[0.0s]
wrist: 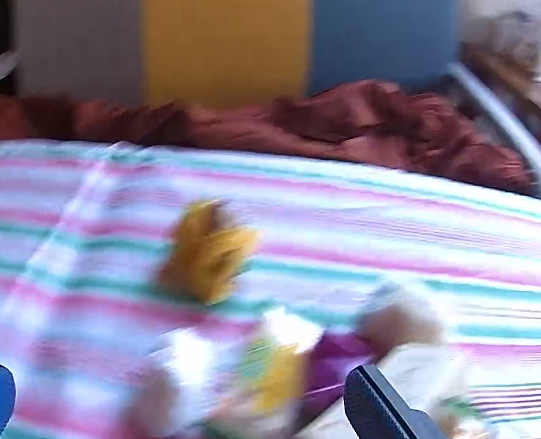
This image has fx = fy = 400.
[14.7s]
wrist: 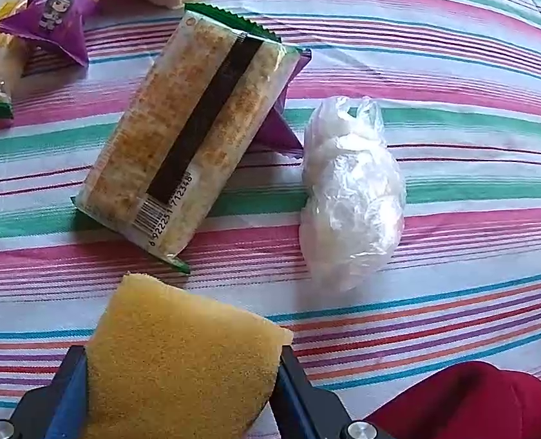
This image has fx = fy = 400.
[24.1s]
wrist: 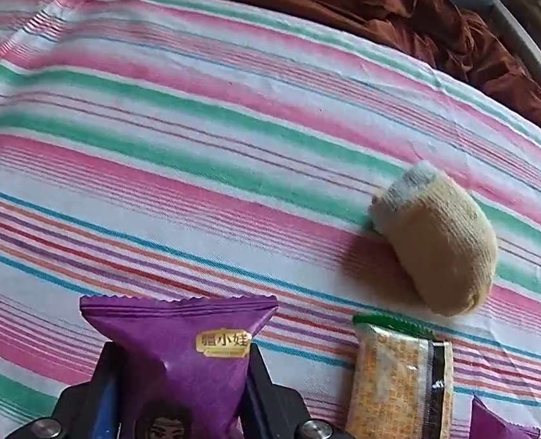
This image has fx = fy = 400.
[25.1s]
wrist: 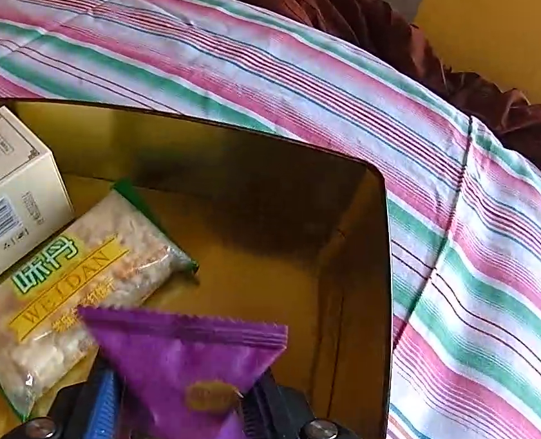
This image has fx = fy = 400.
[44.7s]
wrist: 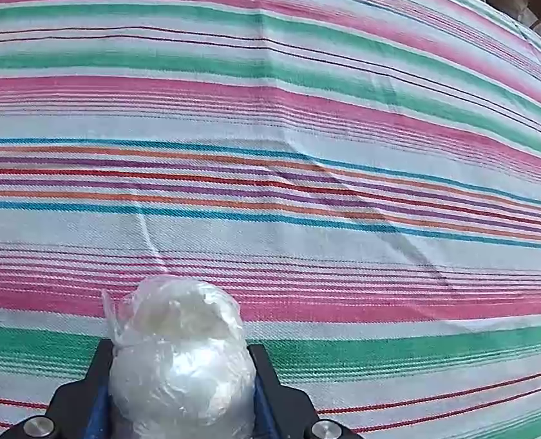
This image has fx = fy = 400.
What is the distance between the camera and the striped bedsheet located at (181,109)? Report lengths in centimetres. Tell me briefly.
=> 16.3 centimeters, roughly.
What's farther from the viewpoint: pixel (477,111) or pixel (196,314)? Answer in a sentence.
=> Pixel (477,111) is deeper.
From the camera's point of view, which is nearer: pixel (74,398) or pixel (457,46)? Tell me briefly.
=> Pixel (74,398), I think.
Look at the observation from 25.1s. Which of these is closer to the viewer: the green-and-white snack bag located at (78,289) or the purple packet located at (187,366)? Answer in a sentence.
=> The purple packet is closer.
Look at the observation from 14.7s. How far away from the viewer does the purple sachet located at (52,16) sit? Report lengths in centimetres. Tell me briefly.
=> About 16.7 centimeters from the camera.
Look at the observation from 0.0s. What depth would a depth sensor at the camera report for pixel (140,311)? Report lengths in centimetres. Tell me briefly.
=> Looks like 27.2 centimeters.
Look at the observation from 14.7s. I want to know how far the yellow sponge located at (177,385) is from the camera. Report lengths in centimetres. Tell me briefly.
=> Around 9.7 centimeters.
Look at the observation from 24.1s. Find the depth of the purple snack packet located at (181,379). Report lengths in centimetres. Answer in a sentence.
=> Its depth is about 8.7 centimeters.
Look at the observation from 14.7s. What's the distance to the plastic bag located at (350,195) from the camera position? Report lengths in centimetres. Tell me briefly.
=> Approximately 13.9 centimeters.
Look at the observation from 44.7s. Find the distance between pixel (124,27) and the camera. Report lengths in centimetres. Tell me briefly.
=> Somewhere near 17.6 centimeters.
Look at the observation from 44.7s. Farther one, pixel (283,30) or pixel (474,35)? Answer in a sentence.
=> That would be pixel (474,35).
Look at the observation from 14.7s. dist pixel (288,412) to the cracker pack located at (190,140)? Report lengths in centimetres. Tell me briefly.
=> roughly 9.9 centimeters
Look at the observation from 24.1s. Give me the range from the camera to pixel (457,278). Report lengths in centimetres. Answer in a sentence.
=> It's 17.1 centimeters away.
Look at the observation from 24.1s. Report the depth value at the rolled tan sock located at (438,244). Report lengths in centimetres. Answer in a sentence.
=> The rolled tan sock located at (438,244) sits about 17.5 centimeters away.
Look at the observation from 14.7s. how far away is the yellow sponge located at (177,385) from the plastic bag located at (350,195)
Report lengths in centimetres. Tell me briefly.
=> Approximately 8.5 centimeters.
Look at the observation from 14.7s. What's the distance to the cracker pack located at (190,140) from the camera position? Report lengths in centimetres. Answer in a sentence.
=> That's 14.3 centimeters.
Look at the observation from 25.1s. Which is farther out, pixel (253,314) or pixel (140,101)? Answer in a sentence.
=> Pixel (140,101) lies farther out.
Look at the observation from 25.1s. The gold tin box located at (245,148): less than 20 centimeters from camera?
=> yes
